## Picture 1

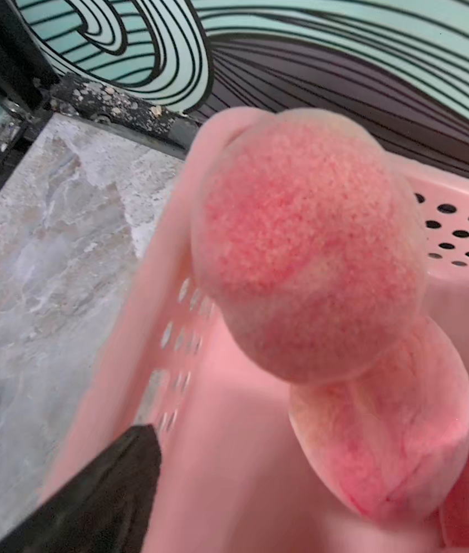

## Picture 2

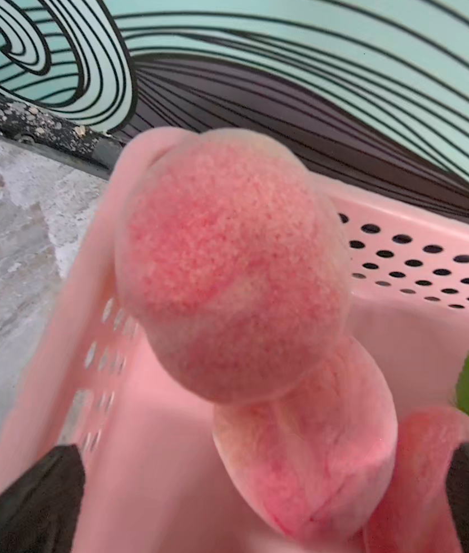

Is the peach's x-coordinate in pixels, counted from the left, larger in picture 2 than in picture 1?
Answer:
no
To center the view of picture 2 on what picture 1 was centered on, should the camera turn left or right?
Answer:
left
